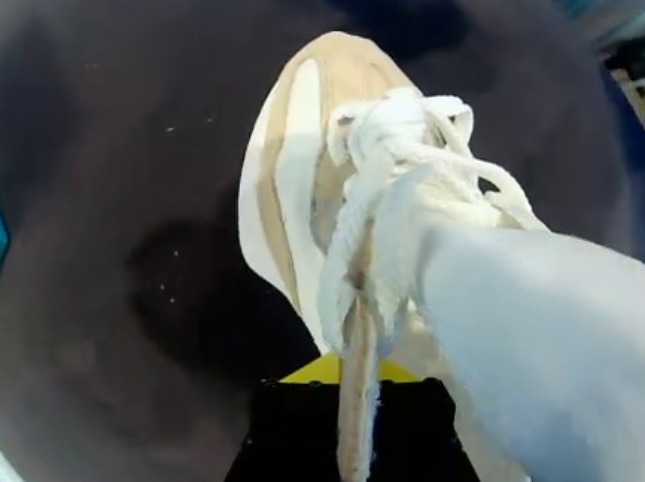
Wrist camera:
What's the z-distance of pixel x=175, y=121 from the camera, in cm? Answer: 20.4 cm
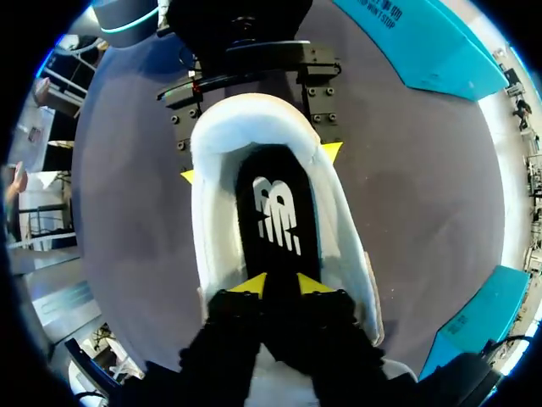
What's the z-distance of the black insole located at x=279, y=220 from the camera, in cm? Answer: 12.3 cm
